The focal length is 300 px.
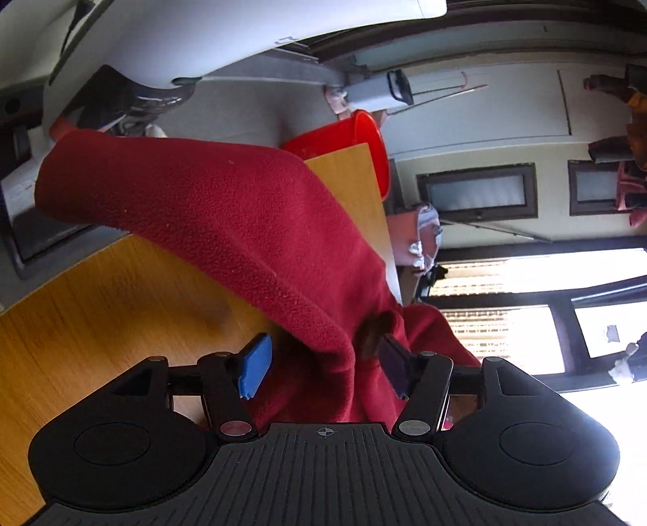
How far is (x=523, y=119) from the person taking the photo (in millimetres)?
1691

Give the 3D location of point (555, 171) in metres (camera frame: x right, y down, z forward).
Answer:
(1.803, -0.737, 1.770)

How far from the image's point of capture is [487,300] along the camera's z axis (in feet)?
5.847

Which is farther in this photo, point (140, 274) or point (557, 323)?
point (557, 323)

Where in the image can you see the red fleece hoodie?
[227, 211]

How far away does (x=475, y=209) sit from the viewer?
7.341 ft

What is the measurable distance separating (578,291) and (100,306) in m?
2.184

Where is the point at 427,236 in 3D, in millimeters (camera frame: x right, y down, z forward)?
(779, -221, 2197)

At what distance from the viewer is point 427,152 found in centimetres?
215.8

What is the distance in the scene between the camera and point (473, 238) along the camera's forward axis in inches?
91.88

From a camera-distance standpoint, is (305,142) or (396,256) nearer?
(305,142)

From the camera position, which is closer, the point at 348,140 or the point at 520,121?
the point at 348,140

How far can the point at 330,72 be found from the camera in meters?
1.476

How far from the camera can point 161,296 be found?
12.8 cm

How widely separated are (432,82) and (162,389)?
2373 mm

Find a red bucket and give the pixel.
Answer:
(356, 138)

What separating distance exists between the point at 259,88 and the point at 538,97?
6.476 feet

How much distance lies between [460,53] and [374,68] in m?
0.678

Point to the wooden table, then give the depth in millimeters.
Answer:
(101, 291), 101 millimeters

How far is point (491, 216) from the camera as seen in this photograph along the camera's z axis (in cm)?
218.3
